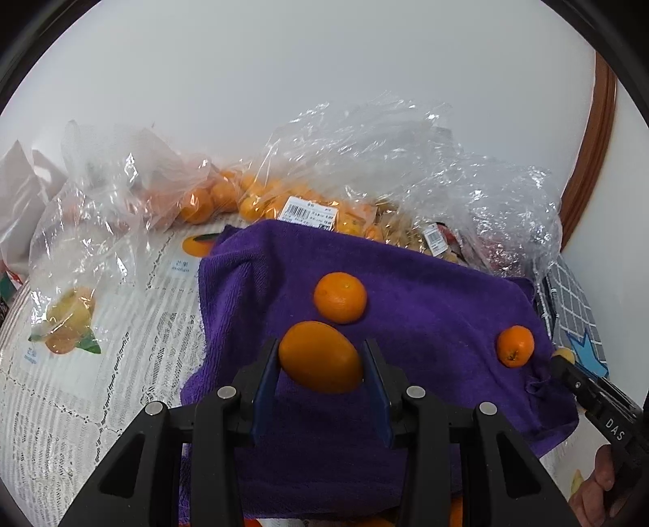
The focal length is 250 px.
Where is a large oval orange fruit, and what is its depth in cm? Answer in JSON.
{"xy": [316, 355], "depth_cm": 10.3}
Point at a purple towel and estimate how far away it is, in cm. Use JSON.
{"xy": [436, 317], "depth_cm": 22.3}
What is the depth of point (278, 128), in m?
0.256
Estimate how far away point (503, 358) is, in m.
0.189
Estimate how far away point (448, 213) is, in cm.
28.8
